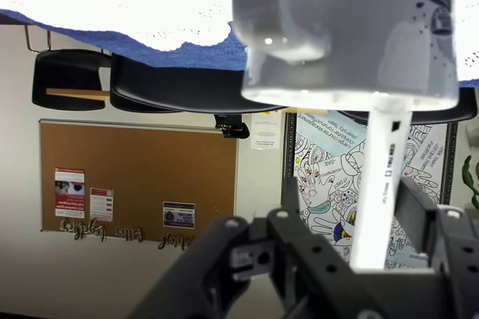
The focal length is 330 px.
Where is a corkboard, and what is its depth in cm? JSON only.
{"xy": [160, 165], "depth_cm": 292.7}
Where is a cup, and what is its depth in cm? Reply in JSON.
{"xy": [351, 54], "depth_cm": 10.5}
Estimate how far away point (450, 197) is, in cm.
256.6
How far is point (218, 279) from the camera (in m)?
0.098
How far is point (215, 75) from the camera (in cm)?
90.0
